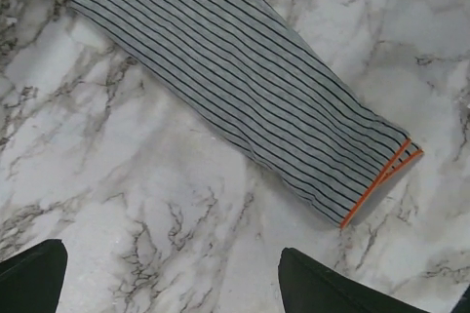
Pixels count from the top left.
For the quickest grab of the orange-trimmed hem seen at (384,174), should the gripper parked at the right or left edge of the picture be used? right
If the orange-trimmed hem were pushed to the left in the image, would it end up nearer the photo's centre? yes
